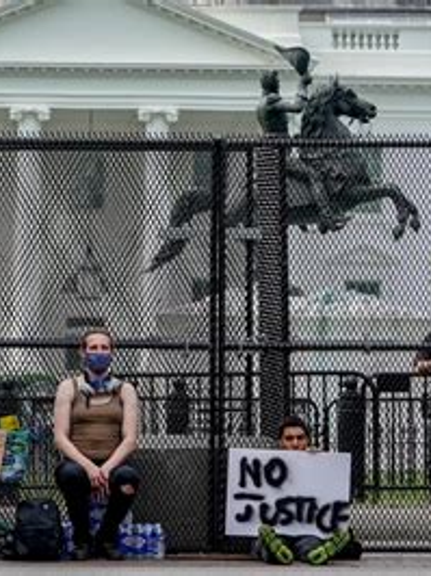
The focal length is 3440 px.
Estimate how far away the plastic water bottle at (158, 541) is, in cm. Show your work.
Edges: (157, 523), (157, 559)
Physical size ≈ 22.5 cm
Apparent size = 559 - 523 = 36 px
Distance = focal length × physical size / apparent size = 3440 × 22.5 / 36 = 2150.0 cm
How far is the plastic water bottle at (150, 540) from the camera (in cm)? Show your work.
Edges: (150, 522), (154, 558)
Physical size ≈ 22.6 cm
Apparent size = √((154 - 150)² + (558 - 522)²) = 36 px
Distance = focal length × physical size / apparent size = 3440 × 22.6 / 36 = 2159.6 cm
